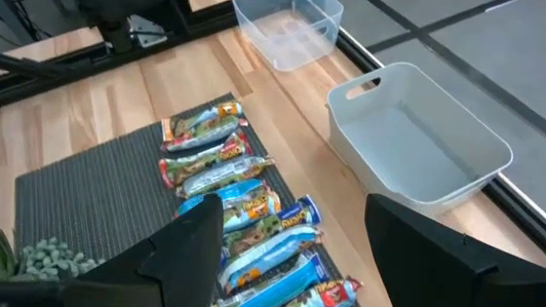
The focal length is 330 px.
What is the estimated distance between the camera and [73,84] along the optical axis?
0.626m

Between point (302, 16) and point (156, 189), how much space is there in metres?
0.463

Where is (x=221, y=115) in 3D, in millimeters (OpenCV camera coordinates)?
(-79, -58, 506)

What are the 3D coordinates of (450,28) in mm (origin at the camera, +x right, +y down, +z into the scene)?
(1069, -756, 2016)

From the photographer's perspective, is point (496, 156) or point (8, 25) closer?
point (496, 156)

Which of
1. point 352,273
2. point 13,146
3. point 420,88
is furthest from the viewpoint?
point 13,146

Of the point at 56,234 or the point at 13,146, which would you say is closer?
the point at 56,234

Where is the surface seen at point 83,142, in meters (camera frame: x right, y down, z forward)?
(-0.306, -0.018, 0.534)

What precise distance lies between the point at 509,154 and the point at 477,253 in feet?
1.187

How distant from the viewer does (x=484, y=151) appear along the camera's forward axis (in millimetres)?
399

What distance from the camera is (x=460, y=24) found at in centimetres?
202.8

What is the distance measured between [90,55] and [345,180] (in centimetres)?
54.7

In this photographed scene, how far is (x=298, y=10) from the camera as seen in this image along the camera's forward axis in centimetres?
70.2

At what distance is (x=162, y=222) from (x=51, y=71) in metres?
0.392

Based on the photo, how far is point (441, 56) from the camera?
1861 millimetres

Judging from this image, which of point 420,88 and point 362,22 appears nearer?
point 420,88

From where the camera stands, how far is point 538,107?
1.593m

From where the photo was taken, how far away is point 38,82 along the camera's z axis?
61.1cm

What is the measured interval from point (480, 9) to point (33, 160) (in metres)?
2.493

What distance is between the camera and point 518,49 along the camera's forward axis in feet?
6.062

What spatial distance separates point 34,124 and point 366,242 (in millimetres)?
574

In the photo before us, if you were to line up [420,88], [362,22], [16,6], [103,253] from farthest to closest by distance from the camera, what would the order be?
[362,22] > [16,6] > [420,88] > [103,253]

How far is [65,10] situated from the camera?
7.907ft
